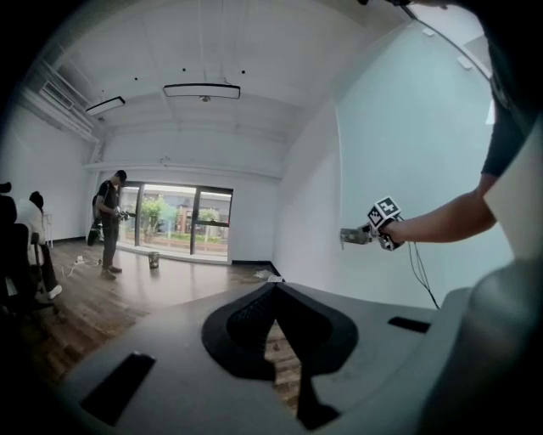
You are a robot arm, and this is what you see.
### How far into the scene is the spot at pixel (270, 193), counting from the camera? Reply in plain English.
From the lens, the spot at pixel (270, 193) is about 117.8 in away.

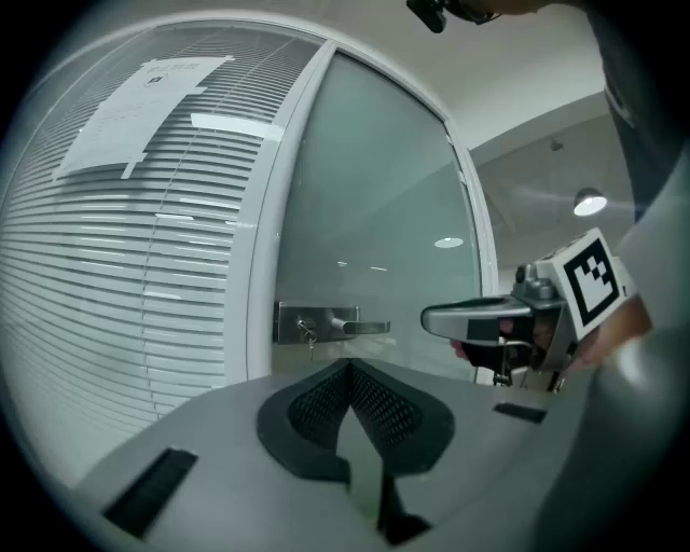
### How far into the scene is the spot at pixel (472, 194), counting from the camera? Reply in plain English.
From the lens, the spot at pixel (472, 194) is about 26.4 in away.

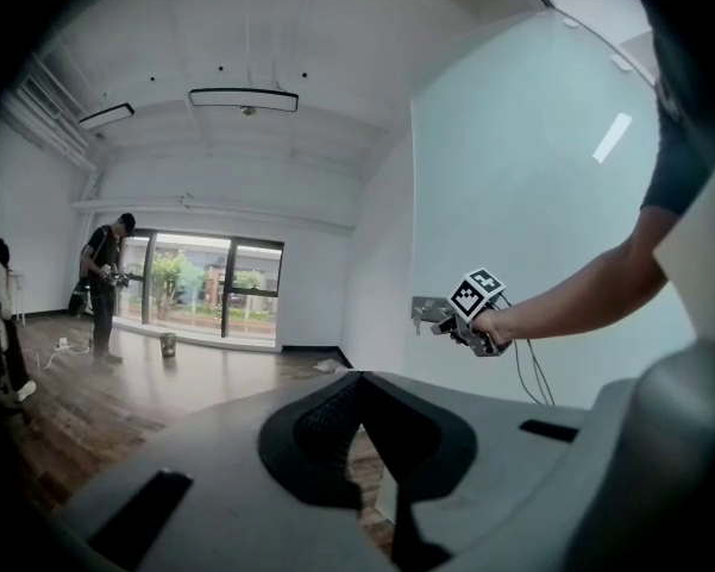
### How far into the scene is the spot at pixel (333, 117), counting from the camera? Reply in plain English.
From the lens, the spot at pixel (333, 117) is about 70.0 in away.

